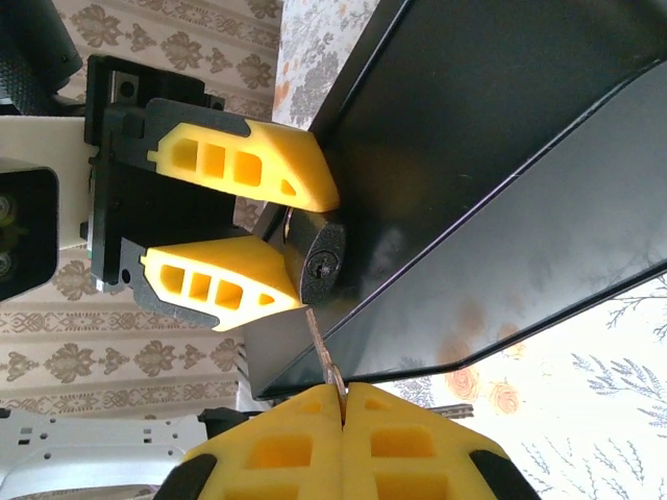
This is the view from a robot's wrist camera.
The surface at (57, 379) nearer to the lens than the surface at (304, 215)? no
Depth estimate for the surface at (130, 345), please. around 0.728 metres
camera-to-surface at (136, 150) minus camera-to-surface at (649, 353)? around -0.069 metres
